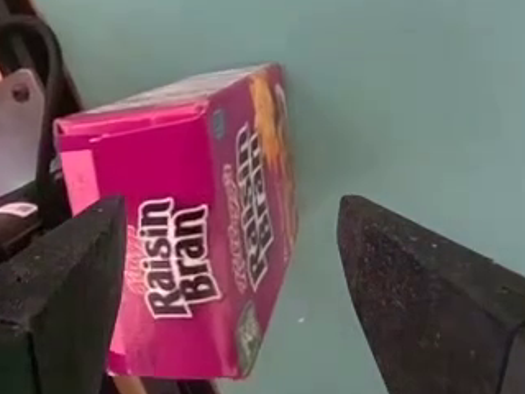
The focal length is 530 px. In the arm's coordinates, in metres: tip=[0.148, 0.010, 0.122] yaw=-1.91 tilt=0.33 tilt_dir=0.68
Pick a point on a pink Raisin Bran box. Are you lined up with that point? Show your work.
Pink Raisin Bran box: at (182, 146)
Spot straight below the gripper: (276, 145)
Error right in the picture: about -0.014 m
Error up in the picture: about 0.012 m
Picture right, in the arm's axes = (cos(yaw), sin(yaw)) = (cos(-1.91), sin(-1.91)) = (-0.333, -0.943)
Picture up, in the arm's axes = (-sin(yaw), cos(yaw)) = (0.943, -0.333)
Move = error right * picture right + error up * picture up = -0.014 * (-0.333, -0.943) + 0.012 * (0.943, -0.333) = (0.016, 0.009) m
Goal = tip + move = (0.148, 0.010) + (0.016, 0.009) = (0.164, 0.019) m
Distance to move = sqrt(0.016^2 + 0.009^2) = 0.018 m
Lined up (within 0.02 m)? 0.018 < 0.02, so yes
